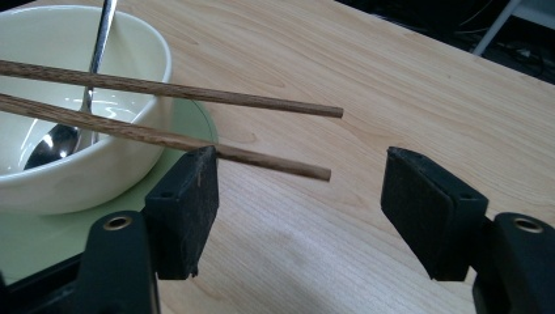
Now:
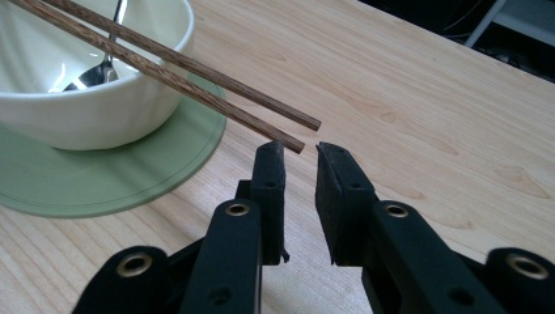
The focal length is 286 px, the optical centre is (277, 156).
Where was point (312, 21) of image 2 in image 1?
[314, 39]
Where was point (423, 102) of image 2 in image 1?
[437, 129]
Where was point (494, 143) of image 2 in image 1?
[520, 175]
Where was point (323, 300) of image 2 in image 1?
out of view
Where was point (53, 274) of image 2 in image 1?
out of view
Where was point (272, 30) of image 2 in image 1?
[271, 52]
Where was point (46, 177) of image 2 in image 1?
[19, 241]
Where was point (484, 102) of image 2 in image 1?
[508, 125]
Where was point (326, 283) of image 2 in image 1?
out of view
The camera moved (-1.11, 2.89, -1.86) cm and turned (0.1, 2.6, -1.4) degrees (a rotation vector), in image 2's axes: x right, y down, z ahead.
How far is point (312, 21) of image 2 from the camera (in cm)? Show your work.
In image 1: (314, 39)
Lens distortion: small
Without the rotation = (314, 39) rotated by (-0.1, -2.6, 1.4) degrees = (304, 41)
Disparity in y = 41 − 21 = 20 px
Pixels from centre = 41 − 156 = -115 px
Depth = (focal length × move down − pixels from centre × move ahead) ÷ disparity = (286 × 2.89 − (-115) × (-1.86)) ÷ 20 = (826.54 − 213.9) ÷ 20 = 612.64 ÷ 20 = 30.6 cm
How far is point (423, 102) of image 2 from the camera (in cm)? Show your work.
In image 1: (437, 129)
Lens distortion: small
Without the rotation = (437, 129) rotated by (-0.1, -2.6, 1.4) degrees = (421, 134)
Disparity in y = 134 − 102 = 32 px
Pixels from centre = 134 − 156 = -22 px
Depth = (focal length × move down − pixels from centre × move ahead) ÷ disparity = (286 × 2.89 − (-22) × (-1.86)) ÷ 32 = (826.54 − 40.92) ÷ 32 = 785.62 ÷ 32 = 24.6 cm
